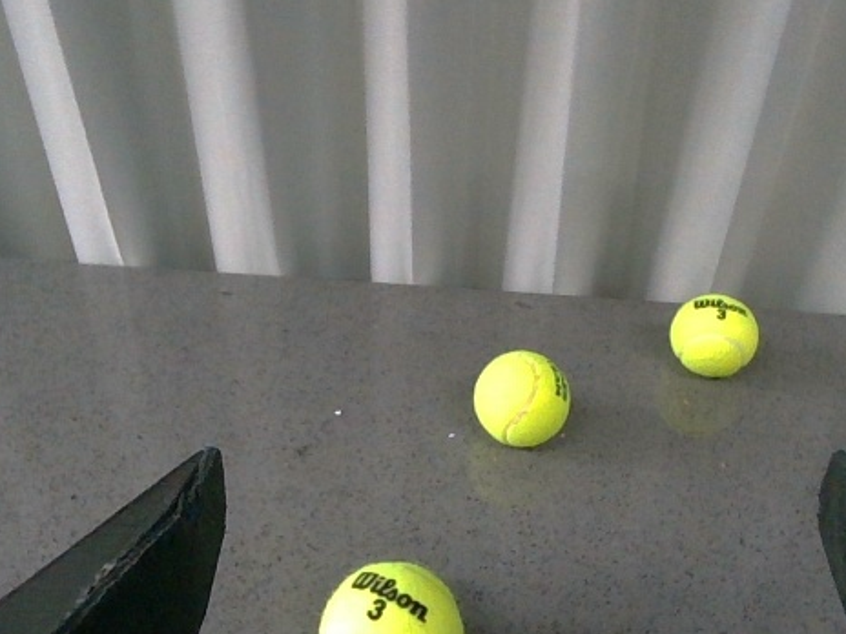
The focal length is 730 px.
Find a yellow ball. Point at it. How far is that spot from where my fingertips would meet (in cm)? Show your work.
Where the fingertips would meet: at (513, 480), depth ~ 10.2 cm
Yellow ball: at (715, 327), depth ~ 57.8 cm
Forward = object depth - fingertip depth = 57.8 - 10.2 = 47.6 cm
Right of the fingertips ~ 20.3 cm
Down from the fingertips ~ -2.2 cm
Straight-line distance = sqrt(forward**2 + right**2 + down**2) = sqrt(47.6**2 + 20.3**2 + (-2.2)**2) = 51.8 cm
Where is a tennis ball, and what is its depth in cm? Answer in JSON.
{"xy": [391, 625], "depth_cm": 32.3}
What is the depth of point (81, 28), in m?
0.603
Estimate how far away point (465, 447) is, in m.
0.516
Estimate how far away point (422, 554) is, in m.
0.429
